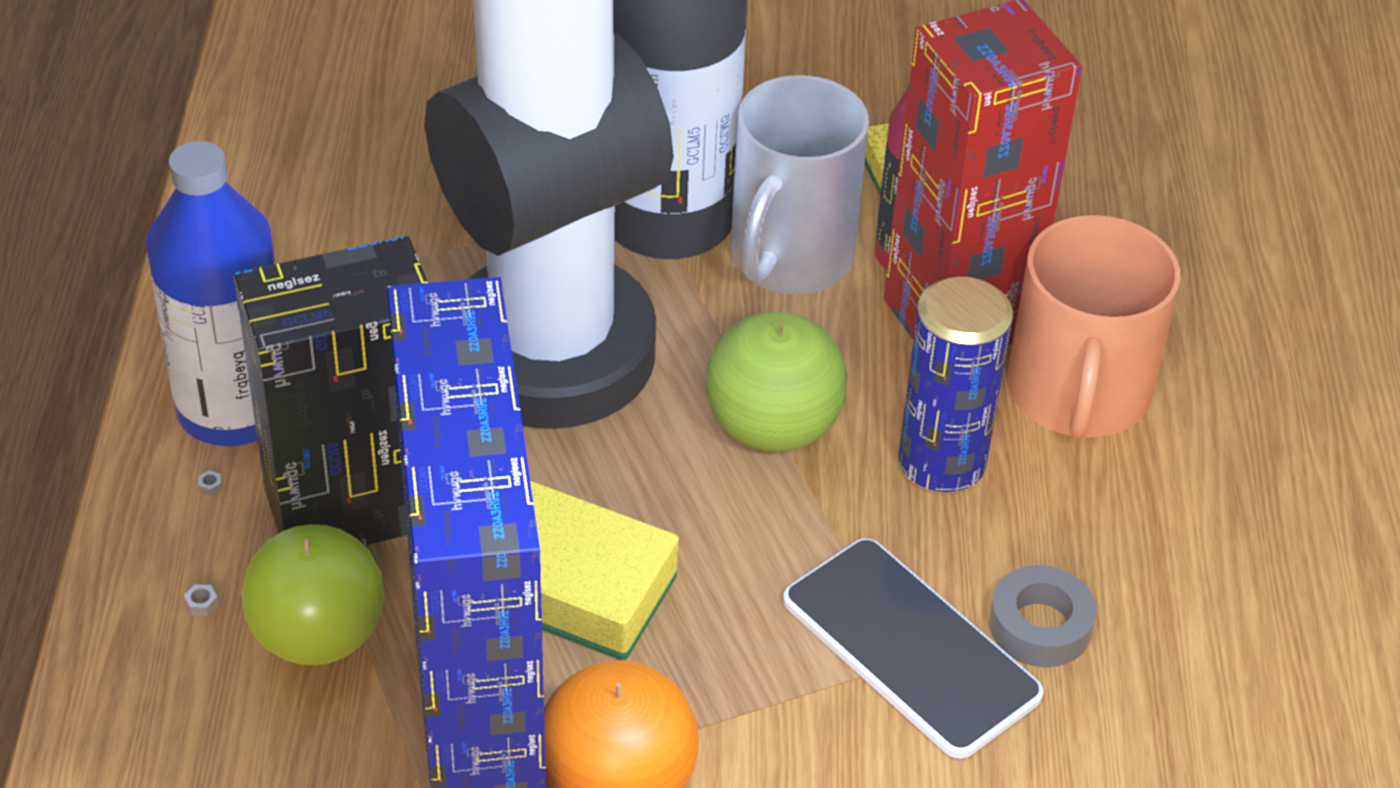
What's the straight distance from the box at (x=979, y=152) over to the nut at (x=198, y=594)? Answer: 1.7 ft.
What's the straight distance from the surface at (x=1012, y=15) over to the phone at (x=913, y=647)? Answer: 1.2 ft.
What's the straight distance from the surface at (x=610, y=250) over to the surface at (x=408, y=413)? Answer: 1.2 ft.
